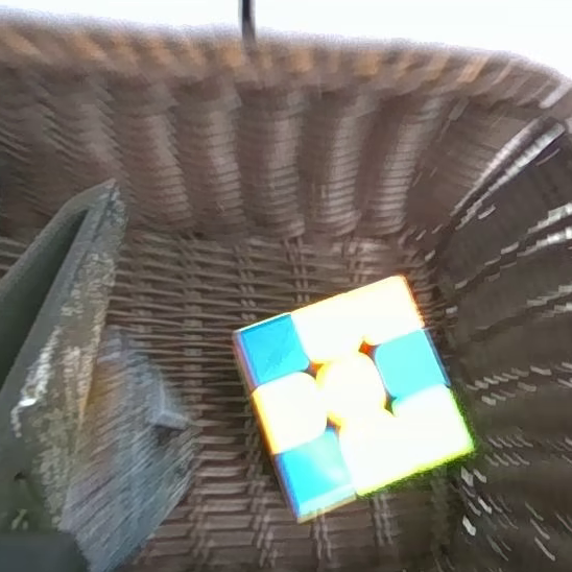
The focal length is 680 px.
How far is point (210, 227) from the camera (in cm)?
28.6
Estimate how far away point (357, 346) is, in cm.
23.9
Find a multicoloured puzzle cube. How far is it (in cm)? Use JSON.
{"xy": [361, 420], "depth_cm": 23.1}
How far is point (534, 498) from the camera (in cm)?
21.7
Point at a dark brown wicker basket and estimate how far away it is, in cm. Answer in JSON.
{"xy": [329, 166], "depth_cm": 25.3}
